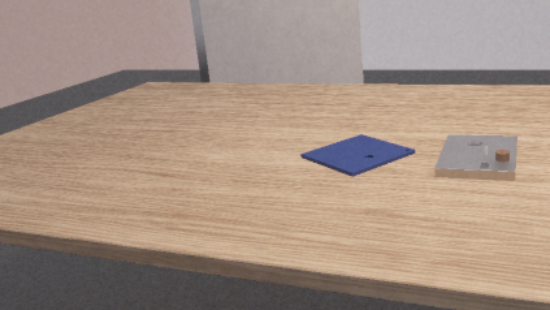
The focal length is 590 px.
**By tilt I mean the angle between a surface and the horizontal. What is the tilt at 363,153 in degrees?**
1°.

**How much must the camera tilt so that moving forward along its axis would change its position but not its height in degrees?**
19°.

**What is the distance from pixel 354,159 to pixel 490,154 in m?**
0.255 metres.

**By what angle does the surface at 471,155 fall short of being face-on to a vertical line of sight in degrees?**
0°.

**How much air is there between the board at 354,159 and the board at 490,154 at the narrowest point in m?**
0.056 metres.

